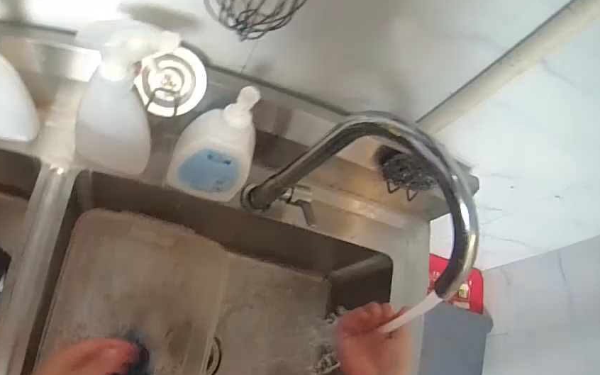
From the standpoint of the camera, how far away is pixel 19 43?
18.50 inches

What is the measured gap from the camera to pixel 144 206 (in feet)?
2.303

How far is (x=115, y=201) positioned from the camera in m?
0.682

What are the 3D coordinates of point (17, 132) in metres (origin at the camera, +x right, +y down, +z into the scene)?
(-0.376, -0.087, 0.503)

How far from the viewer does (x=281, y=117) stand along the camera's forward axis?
60.6cm

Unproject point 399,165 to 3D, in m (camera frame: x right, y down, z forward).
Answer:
(0.137, -0.032, 0.589)

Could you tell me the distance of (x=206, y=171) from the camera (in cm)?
51.8

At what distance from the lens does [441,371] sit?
96.4 centimetres

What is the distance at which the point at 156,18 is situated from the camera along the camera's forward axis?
44.4cm

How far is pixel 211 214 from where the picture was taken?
74.8cm

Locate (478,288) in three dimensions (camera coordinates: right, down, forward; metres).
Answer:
(0.529, 0.262, 1.160)

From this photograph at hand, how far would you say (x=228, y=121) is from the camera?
451 millimetres
